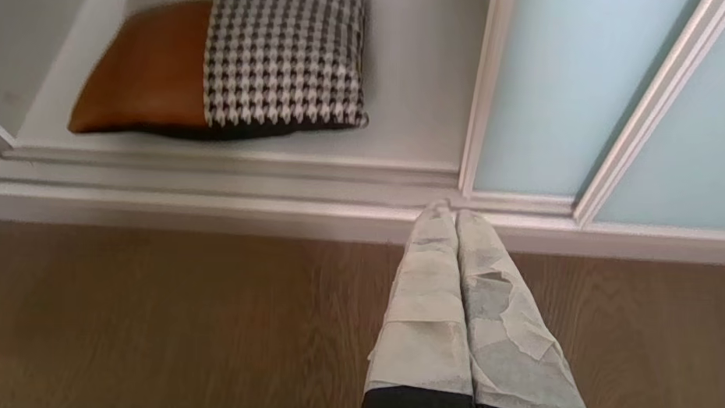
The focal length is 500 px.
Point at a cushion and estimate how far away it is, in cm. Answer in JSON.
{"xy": [228, 65], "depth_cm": 73.9}
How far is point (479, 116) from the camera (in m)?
0.633
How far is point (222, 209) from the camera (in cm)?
79.4
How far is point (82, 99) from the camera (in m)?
0.731
